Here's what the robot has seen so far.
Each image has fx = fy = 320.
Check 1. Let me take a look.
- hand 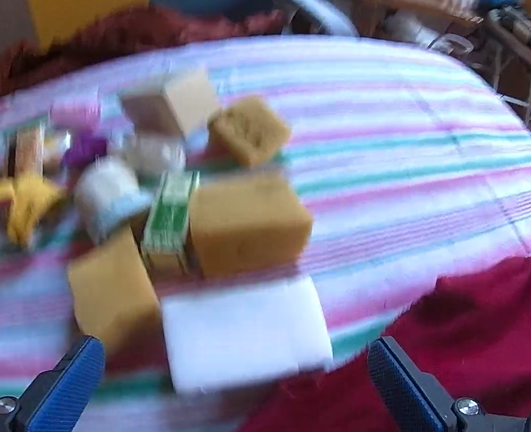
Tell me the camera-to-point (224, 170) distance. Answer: Close to 29.3 cm.
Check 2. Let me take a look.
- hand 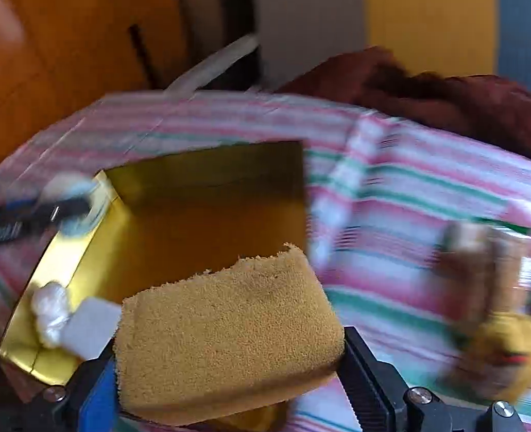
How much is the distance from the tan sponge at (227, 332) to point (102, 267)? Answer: About 27.7 cm, straight-line.
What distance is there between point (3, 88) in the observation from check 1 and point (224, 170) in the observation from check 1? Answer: 59.0 cm
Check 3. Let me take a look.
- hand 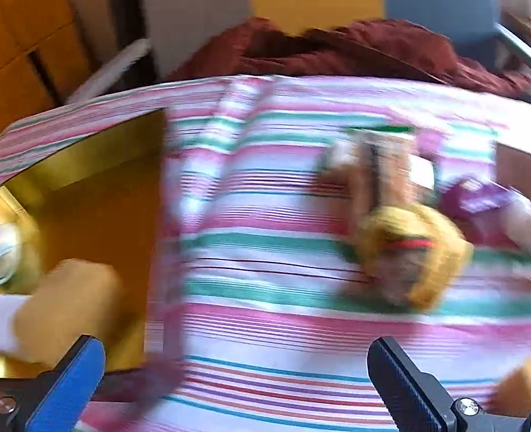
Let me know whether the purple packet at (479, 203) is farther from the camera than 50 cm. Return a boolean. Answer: False
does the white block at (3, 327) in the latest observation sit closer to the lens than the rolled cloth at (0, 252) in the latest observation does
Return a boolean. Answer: True
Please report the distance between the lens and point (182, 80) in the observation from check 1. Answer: Maybe 25.1 cm.
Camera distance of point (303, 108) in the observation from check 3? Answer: Looks like 36.5 cm.
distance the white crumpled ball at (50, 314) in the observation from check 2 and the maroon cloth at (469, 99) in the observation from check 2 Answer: About 65.0 cm, straight-line.
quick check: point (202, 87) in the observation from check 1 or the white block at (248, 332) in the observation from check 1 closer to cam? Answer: The white block at (248, 332) in the observation from check 1 is closest.
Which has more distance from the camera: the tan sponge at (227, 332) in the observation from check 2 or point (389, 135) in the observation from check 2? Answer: Point (389, 135) in the observation from check 2, it's more distant.
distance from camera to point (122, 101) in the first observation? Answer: About 29.4 cm from the camera.
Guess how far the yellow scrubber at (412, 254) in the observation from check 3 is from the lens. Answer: It's about 16.1 cm away.
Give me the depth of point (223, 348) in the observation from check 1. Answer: It's roughly 17.0 cm from the lens.
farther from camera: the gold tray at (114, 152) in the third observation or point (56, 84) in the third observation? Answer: Looks like point (56, 84) in the third observation.
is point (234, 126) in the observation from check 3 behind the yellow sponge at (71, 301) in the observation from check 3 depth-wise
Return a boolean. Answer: True
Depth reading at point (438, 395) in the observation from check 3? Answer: 6.8 cm, roughly.
